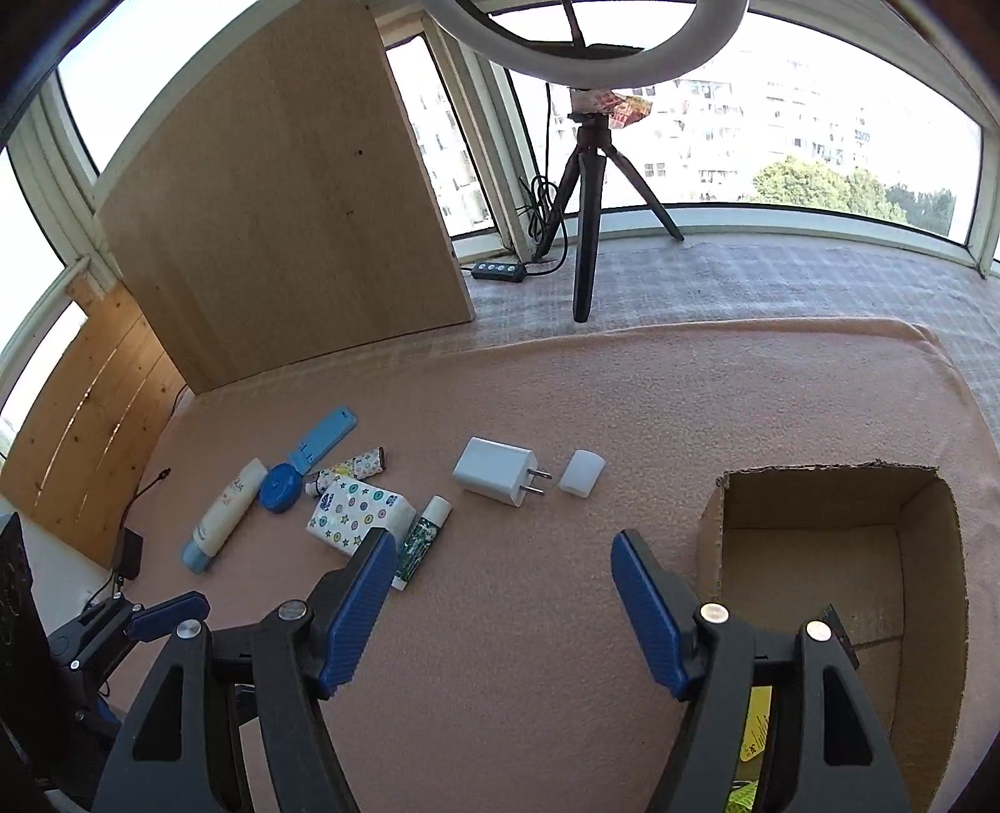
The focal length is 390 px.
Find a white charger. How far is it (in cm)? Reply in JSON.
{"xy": [494, 469], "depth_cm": 25.4}
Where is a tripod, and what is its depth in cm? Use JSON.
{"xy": [585, 167], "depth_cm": 27.9}
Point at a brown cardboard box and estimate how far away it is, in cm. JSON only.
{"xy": [779, 515], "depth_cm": 17.9}
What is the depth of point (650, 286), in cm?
35.6
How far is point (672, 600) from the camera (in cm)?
7.5
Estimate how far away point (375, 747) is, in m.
0.181
